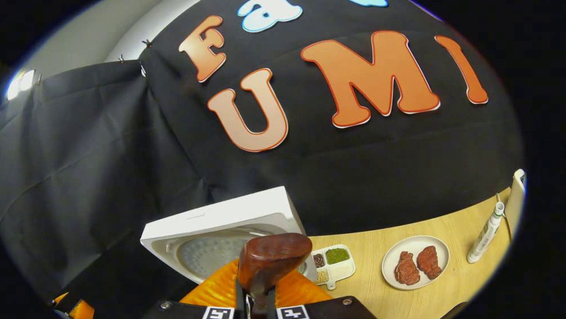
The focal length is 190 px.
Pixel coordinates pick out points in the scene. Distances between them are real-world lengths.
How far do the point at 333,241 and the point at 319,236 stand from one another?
0.231ft

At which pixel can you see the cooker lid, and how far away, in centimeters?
(223,232), 17.9 centimeters

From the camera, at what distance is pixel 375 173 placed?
0.541 meters

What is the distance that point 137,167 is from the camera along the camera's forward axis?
2.017 feet

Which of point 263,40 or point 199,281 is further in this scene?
point 263,40

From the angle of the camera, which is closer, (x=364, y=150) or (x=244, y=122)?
(x=364, y=150)

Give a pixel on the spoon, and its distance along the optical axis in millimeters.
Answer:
(272, 258), 71 millimeters

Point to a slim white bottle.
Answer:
(486,232)

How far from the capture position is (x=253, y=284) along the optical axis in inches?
3.11

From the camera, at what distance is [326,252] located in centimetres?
51.3

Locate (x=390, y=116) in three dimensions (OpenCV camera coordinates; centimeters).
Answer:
(32.3, -15.1, 46.1)

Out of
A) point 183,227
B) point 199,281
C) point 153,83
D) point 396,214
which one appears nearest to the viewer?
point 183,227

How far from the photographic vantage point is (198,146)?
2.565ft

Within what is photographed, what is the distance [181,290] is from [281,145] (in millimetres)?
993

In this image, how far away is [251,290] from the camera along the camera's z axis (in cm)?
8.2

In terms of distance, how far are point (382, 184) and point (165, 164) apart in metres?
0.921

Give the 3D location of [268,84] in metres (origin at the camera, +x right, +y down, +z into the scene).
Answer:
(-0.038, -0.273, 0.538)

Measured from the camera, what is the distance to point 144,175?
63.3 cm

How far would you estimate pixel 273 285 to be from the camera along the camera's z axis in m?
0.083

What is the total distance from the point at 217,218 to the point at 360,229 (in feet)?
2.108
